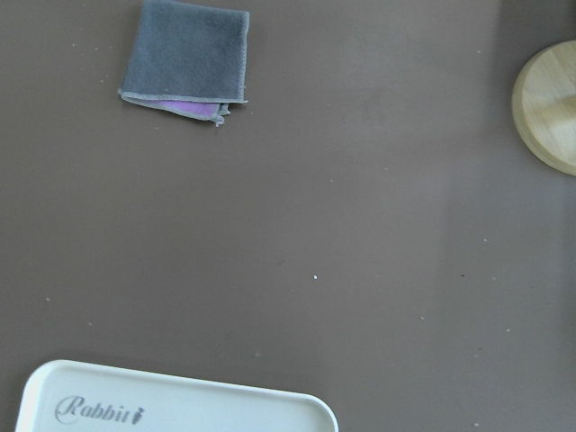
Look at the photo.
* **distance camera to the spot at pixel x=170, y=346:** 0.419 m
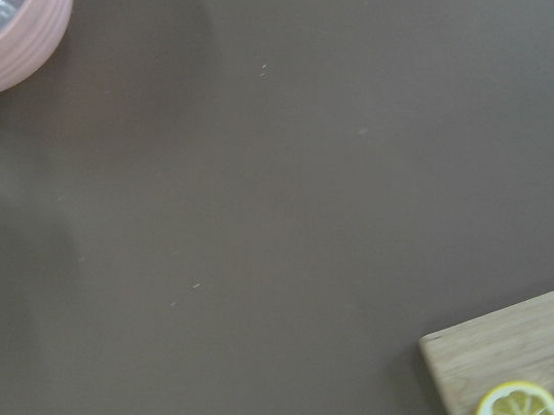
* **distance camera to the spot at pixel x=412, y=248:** 0.353 m
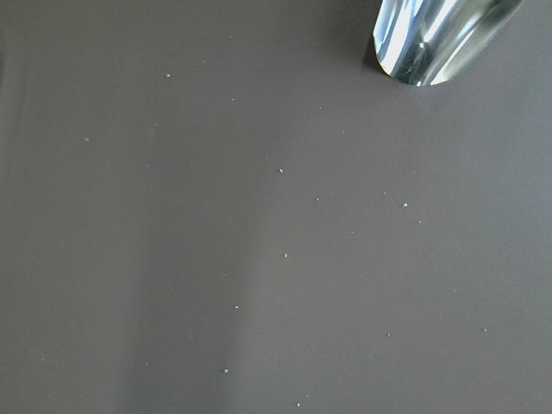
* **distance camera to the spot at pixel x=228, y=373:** 0.339 m
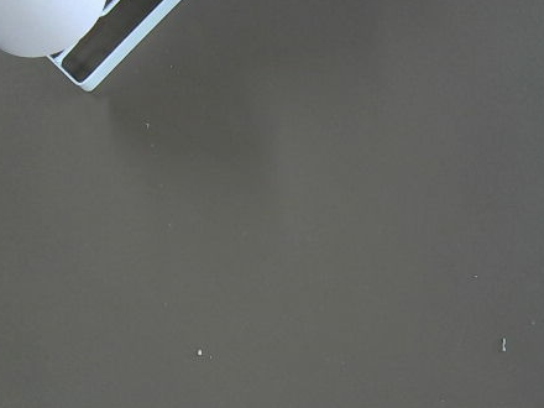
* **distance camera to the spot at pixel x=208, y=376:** 0.362 m
